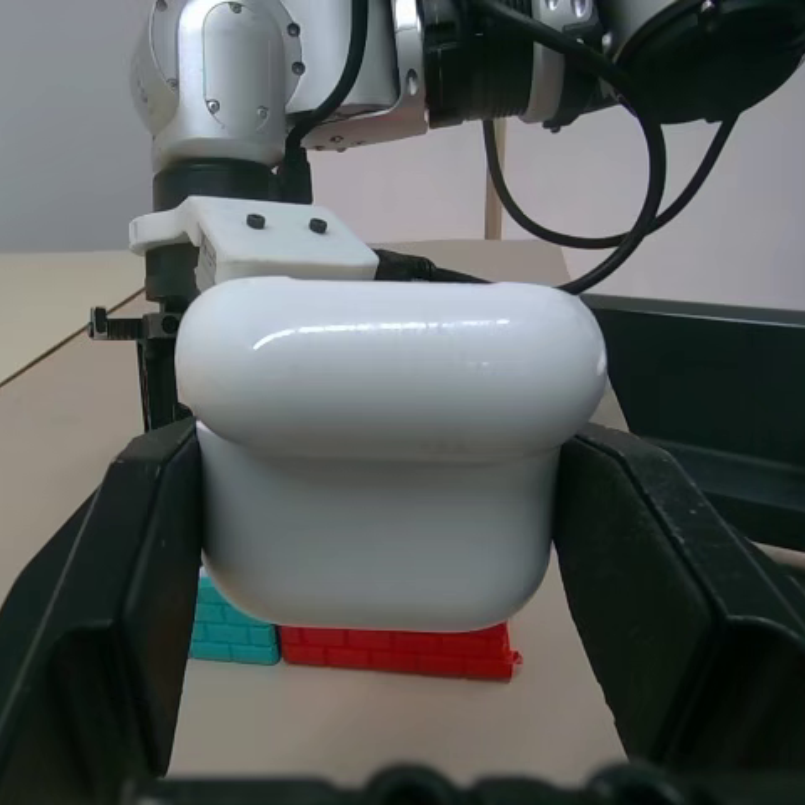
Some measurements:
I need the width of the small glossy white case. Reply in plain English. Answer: The small glossy white case has a width of 4.8 cm.
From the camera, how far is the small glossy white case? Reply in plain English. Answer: The estimated depth of the small glossy white case from the camera is 8.1 cm.
